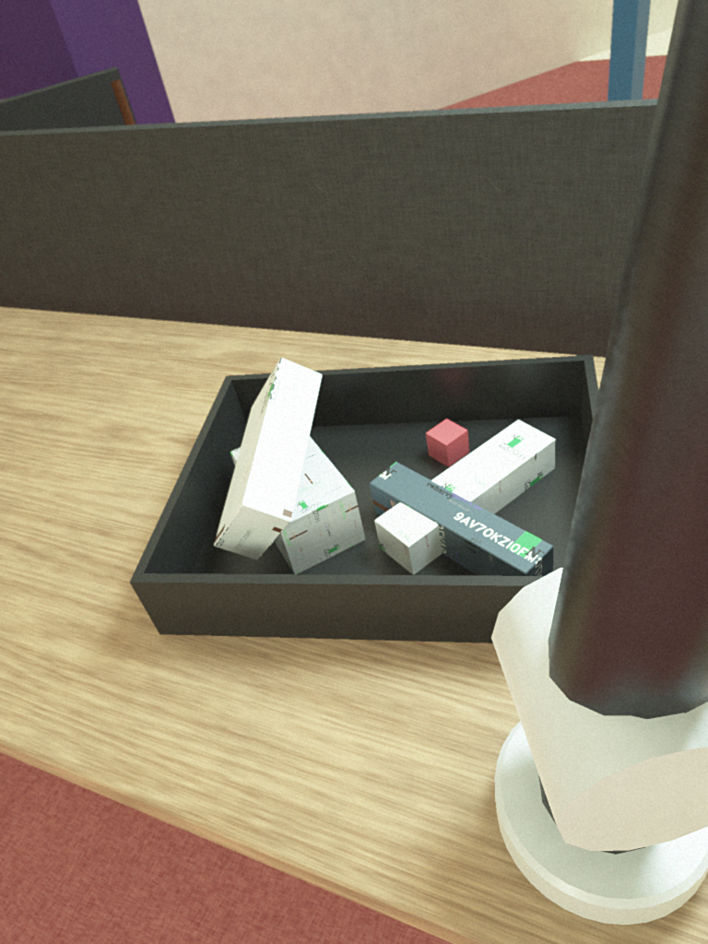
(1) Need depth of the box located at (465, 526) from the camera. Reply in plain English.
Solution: 63.9 centimeters from the camera.
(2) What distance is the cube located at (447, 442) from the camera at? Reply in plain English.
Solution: I'd say 74.5 centimeters.
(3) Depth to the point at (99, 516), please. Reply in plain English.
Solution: Somewhere near 80.2 centimeters.
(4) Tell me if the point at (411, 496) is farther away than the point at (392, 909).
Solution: yes
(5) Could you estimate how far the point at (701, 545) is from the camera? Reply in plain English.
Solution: 26.2 centimeters from the camera.
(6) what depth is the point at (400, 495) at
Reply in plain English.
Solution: Roughly 68.2 centimeters from the viewpoint.
